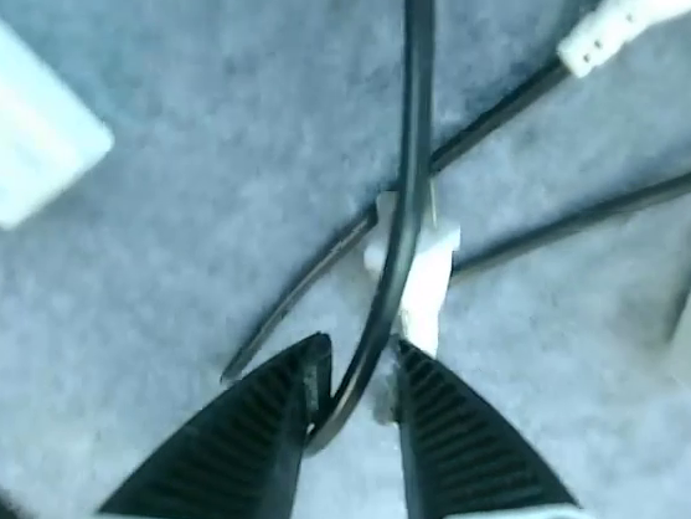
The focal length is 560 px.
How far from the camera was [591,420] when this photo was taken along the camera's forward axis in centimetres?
17.4

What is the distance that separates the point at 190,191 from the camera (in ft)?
0.478

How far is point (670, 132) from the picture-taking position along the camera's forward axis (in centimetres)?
13.0

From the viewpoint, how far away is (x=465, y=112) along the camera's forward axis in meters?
0.131

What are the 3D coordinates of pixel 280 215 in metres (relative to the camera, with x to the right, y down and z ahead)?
(-0.017, -0.012, 0.147)

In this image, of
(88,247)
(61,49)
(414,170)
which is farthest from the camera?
(88,247)

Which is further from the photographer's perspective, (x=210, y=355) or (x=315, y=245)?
(x=210, y=355)

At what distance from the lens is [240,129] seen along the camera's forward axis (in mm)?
137

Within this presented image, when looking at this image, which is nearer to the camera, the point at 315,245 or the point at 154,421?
the point at 315,245

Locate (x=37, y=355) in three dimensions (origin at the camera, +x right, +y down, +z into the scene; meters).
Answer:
(-0.093, 0.029, 0.175)

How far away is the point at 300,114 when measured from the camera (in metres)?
0.134

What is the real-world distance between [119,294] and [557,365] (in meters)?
0.129

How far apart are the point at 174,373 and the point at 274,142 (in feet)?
0.269

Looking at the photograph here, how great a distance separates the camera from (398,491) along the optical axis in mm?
195

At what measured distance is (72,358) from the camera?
6.90 inches

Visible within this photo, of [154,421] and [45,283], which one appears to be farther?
[154,421]

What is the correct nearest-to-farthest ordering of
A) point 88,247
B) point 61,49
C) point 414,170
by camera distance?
point 414,170, point 61,49, point 88,247

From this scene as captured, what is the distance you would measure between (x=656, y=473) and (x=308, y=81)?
0.168 m

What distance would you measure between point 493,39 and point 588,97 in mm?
27

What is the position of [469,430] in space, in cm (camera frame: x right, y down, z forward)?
(2.1, 2.9, 9.6)

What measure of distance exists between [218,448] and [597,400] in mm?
126

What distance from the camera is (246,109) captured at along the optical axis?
13.4cm

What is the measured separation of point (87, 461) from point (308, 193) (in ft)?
0.417
